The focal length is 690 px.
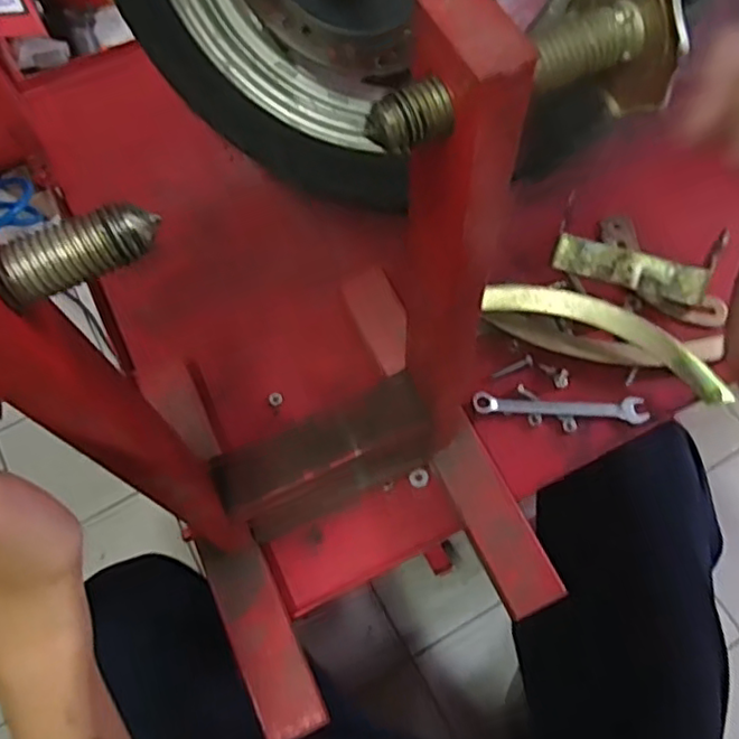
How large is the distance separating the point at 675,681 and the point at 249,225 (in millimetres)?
537

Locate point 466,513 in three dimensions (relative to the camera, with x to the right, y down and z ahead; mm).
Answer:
(68, 101, 483)

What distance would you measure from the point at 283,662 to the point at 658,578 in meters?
0.307

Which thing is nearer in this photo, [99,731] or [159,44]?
[99,731]

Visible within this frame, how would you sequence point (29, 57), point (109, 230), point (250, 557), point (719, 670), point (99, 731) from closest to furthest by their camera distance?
point (109, 230)
point (99, 731)
point (250, 557)
point (719, 670)
point (29, 57)

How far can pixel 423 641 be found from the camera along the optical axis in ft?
3.143

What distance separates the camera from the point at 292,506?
0.509 m

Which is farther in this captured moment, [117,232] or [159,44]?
[159,44]

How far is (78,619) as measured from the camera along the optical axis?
0.759ft

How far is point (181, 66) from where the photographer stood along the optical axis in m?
0.560

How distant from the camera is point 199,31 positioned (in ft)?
1.765

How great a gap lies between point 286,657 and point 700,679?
1.077 feet

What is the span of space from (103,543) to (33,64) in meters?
0.975

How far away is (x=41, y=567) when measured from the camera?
205 millimetres

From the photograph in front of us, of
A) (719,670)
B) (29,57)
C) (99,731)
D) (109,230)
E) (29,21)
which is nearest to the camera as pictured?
(109,230)

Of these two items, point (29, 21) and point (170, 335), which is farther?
point (29, 21)

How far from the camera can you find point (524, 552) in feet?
1.538

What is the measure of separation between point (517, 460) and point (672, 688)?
0.703 feet

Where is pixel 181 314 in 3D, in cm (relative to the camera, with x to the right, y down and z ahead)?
(-16.6, -4.9, 60.8)

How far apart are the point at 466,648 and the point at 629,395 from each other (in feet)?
1.807

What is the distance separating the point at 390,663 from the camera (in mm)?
870

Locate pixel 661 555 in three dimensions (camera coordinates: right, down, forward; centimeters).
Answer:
(23.5, 15.0, 55.4)

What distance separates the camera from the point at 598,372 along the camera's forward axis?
555 mm
